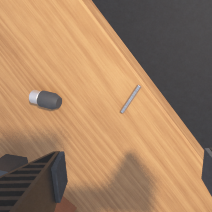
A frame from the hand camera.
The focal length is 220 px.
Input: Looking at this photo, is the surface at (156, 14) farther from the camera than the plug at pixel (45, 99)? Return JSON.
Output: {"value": true}
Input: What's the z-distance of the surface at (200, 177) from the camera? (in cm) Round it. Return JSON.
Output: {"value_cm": 22}
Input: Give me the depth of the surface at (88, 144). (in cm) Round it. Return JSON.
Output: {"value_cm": 26}
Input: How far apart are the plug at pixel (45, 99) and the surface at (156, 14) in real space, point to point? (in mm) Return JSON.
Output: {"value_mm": 714}
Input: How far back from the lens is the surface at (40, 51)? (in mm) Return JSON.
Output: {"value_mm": 243}
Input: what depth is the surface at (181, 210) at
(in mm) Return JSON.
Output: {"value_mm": 241}
